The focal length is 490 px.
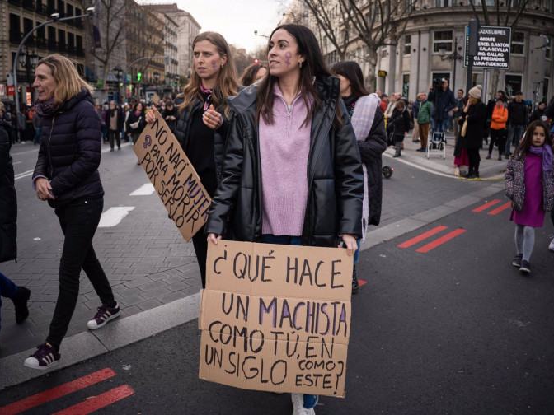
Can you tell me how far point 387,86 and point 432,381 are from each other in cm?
4869

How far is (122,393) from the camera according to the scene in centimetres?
307

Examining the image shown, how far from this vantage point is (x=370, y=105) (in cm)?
441

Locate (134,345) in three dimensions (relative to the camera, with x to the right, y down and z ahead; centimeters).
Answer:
(-106, 103, 369)

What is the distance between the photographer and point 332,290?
2.41m

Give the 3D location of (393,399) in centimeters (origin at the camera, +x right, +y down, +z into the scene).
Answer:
(71, 118, 301)

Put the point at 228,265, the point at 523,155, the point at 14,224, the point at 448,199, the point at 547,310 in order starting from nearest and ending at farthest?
the point at 228,265, the point at 14,224, the point at 547,310, the point at 523,155, the point at 448,199

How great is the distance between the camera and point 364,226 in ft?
15.0

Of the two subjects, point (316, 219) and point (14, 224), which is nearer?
point (316, 219)

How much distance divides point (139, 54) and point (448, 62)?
161 feet

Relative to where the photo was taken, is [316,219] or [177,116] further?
[177,116]

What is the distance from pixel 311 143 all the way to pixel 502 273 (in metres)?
3.70

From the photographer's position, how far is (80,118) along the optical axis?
3393mm

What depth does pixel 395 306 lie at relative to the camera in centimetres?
444

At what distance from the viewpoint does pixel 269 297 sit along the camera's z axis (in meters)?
2.44

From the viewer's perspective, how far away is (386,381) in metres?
3.21

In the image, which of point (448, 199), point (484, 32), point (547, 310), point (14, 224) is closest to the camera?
point (14, 224)

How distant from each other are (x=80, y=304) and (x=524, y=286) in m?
4.27

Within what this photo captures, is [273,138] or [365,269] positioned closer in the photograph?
[273,138]

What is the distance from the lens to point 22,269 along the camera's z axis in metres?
5.34

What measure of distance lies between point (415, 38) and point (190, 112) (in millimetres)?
44197

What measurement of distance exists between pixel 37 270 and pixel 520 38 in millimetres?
47240

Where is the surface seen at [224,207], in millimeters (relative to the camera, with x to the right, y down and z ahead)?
(-278, 2, 2627)
